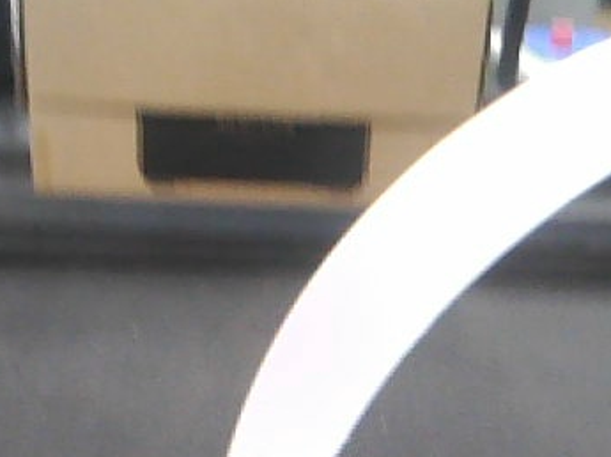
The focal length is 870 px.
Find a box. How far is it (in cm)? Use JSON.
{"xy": [208, 87], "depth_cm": 88.6}
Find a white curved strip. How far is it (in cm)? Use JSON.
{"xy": [597, 108], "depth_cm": 8.8}
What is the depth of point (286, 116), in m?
0.899
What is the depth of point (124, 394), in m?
0.732
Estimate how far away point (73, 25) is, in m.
0.861
